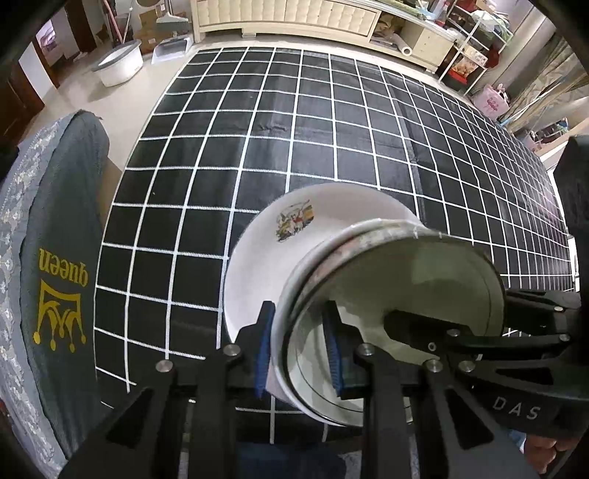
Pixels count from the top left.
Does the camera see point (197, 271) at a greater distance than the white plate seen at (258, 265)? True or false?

true

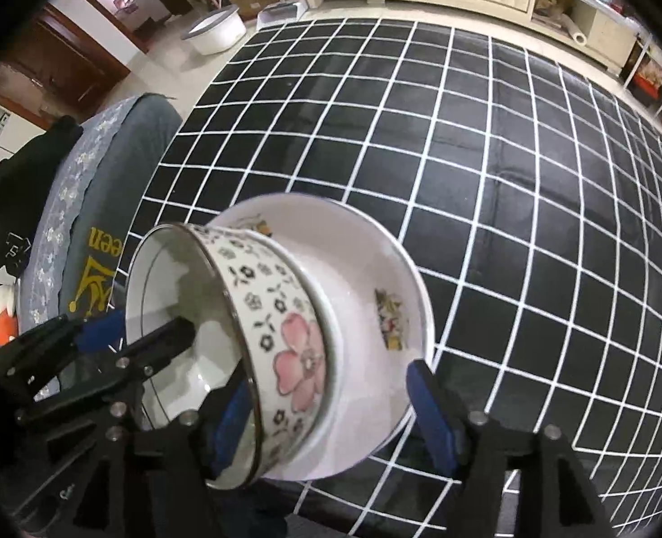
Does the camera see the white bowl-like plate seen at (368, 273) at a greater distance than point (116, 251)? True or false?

false

